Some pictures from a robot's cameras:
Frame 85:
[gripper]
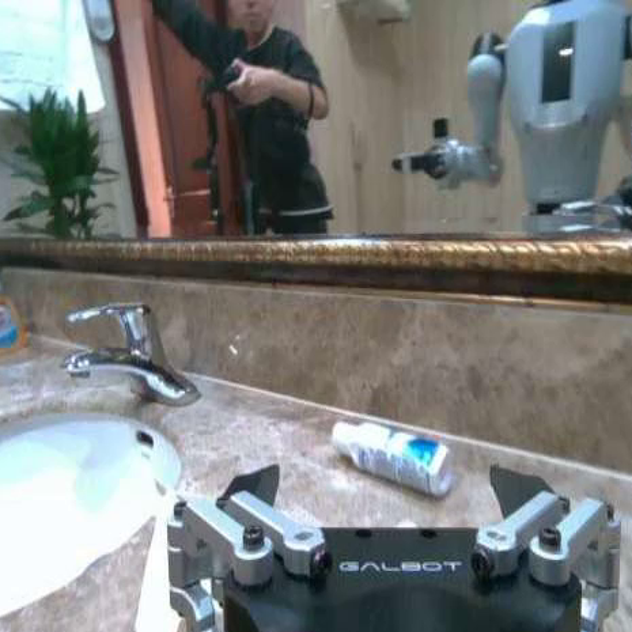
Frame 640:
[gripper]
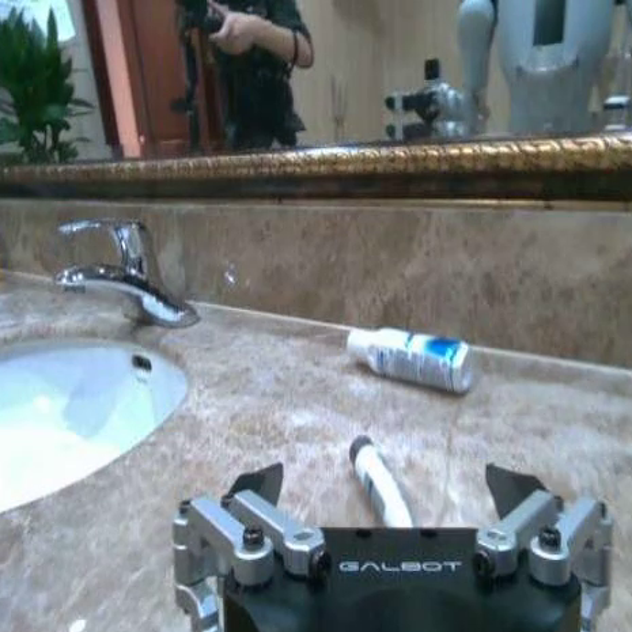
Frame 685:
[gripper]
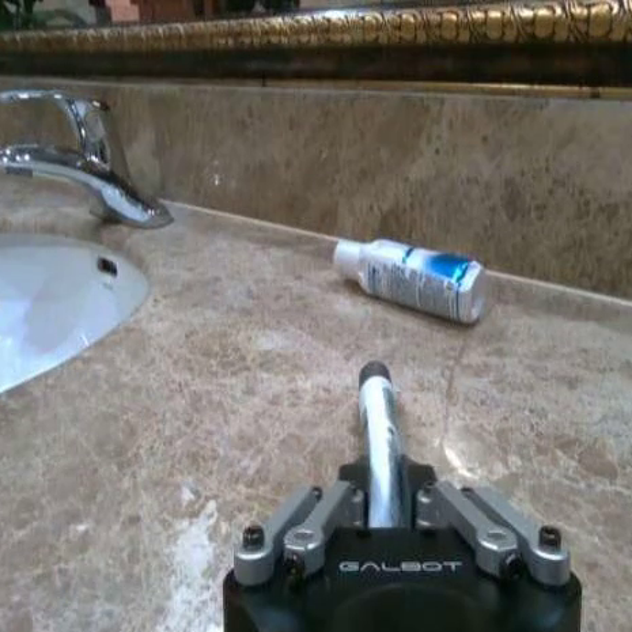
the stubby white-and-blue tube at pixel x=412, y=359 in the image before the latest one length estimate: 0.142 metres
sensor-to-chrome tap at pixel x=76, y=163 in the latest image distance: 0.532 metres
